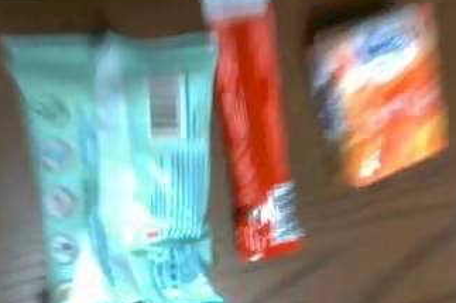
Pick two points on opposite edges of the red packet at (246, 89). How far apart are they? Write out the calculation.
Real size ≈ 3.0 cm
Edge pixels: (216, 93), (278, 86)
Size in the image = √((278 − 216)² + (93 − 86)²) = 62 px
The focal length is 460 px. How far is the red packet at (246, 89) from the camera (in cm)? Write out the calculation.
Depth = focal length × real size / size in the image = 460 × 3.0 / 62 = 22.3 cm
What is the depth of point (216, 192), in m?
0.23
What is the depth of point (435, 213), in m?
0.28
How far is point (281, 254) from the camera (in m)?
0.25
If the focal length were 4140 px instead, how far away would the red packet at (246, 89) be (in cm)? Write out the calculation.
Depth = focal length × real size / size in the image = 4140 × 3.0 / 62 = 200.3 cm
